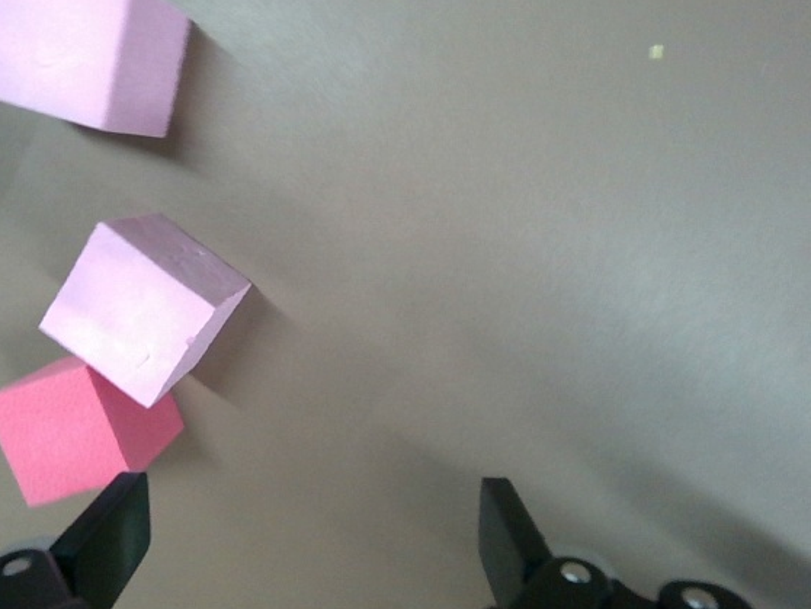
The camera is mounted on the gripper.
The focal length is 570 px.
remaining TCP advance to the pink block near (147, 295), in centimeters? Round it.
around 9 cm

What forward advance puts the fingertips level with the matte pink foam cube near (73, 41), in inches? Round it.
around 3 in

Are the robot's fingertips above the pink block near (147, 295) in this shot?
no

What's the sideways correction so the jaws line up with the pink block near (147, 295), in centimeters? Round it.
8 cm left

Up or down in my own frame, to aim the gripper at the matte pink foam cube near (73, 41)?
up

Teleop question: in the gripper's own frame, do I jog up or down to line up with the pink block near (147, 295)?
up

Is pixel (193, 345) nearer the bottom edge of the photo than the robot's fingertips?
no

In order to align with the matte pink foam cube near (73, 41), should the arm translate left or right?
left

